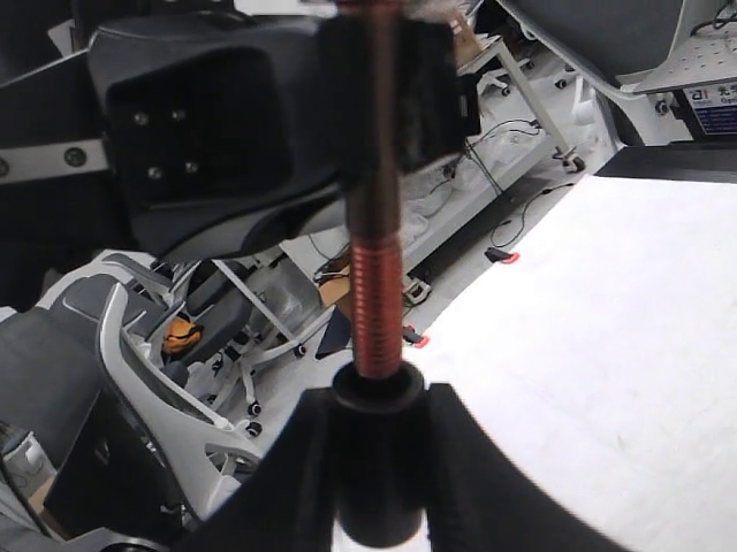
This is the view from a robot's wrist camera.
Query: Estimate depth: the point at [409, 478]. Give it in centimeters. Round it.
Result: 10 centimeters
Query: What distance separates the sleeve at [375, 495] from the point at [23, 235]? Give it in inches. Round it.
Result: 5 inches
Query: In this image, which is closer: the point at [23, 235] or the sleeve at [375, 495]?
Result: the sleeve at [375, 495]
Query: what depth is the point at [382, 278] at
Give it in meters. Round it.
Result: 0.09 meters
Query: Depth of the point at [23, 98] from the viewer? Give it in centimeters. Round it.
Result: 14 centimeters
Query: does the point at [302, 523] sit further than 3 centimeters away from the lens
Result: yes
